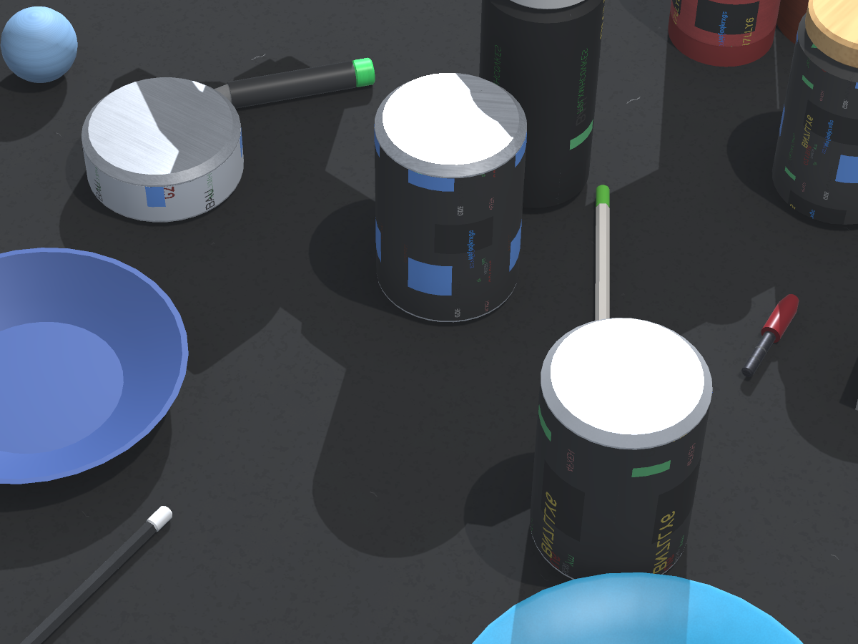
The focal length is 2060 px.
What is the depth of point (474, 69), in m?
1.18
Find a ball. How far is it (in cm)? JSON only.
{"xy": [38, 44], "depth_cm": 114.1}
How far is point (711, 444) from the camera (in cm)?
99.9
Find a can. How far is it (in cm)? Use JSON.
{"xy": [449, 195], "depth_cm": 97.9}
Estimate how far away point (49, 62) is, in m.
1.15
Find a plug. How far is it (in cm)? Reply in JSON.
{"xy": [771, 332], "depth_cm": 103.8}
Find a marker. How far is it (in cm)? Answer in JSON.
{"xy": [299, 83], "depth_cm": 115.5}
